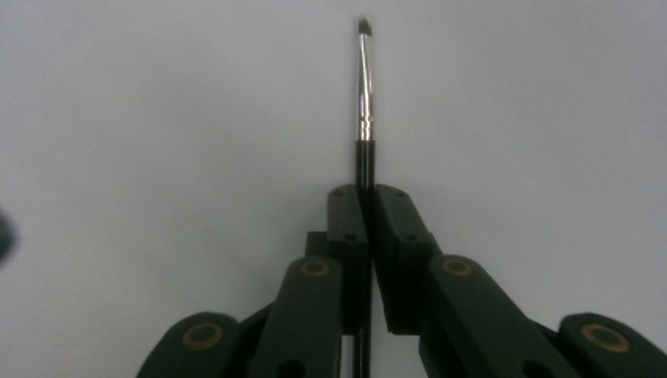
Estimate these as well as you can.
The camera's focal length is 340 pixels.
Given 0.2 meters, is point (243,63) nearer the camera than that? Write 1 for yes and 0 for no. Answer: 1
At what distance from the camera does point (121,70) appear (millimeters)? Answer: 104 millimeters
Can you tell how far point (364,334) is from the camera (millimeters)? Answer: 98 millimeters
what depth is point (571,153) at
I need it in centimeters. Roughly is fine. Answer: 11 centimeters
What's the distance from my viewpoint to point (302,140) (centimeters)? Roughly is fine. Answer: 11 centimeters
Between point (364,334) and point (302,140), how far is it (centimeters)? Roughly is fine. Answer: 6 centimeters
